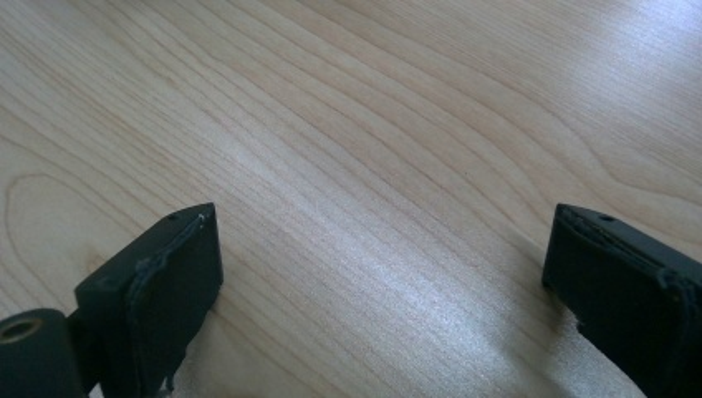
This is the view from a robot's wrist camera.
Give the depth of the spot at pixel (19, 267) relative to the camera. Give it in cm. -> 10.1 cm
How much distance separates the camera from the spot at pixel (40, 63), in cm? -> 13.9 cm
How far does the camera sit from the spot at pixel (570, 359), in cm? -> 9.0 cm
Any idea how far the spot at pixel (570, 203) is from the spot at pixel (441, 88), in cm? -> 5.8 cm
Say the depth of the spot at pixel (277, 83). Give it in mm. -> 133 mm
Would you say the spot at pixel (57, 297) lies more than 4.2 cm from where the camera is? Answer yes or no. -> yes
